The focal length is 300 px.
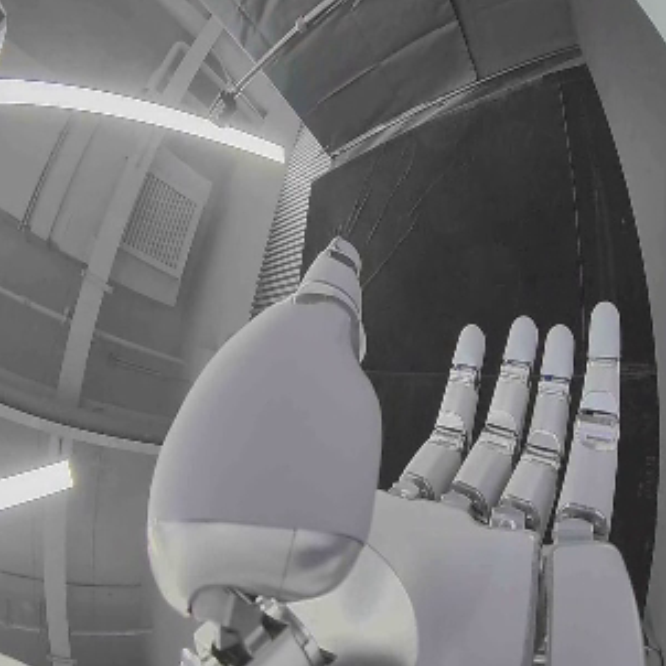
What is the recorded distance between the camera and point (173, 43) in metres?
1.72

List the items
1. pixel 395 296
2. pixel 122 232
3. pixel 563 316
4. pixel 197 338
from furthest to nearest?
1. pixel 197 338
2. pixel 122 232
3. pixel 395 296
4. pixel 563 316

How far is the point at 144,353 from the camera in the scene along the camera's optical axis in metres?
1.73

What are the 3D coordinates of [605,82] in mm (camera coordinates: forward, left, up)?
(316, -473, 364)

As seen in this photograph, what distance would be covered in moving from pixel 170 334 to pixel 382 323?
5.047ft

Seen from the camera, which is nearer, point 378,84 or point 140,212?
point 378,84

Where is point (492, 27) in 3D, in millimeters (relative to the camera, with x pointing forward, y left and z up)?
(739, -529, 868)

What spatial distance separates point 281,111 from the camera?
202.9cm

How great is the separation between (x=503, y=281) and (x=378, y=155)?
70.0 cm

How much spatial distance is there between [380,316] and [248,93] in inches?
82.47

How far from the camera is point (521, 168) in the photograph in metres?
0.70

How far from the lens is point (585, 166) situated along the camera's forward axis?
561mm

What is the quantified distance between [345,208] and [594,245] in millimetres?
912

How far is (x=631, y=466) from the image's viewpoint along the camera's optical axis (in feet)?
1.37

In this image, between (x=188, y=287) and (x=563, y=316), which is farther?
(x=188, y=287)

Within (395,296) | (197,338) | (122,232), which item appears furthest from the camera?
(197,338)

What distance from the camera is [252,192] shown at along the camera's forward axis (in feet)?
6.67

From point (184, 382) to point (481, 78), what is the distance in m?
2.13

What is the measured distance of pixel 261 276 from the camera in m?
1.62

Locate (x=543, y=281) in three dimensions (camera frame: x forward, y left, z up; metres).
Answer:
(0.624, -0.522, 0.104)

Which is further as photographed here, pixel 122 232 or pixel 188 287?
pixel 188 287

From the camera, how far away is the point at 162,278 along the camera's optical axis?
1.82 metres

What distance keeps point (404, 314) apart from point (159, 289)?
5.421 ft
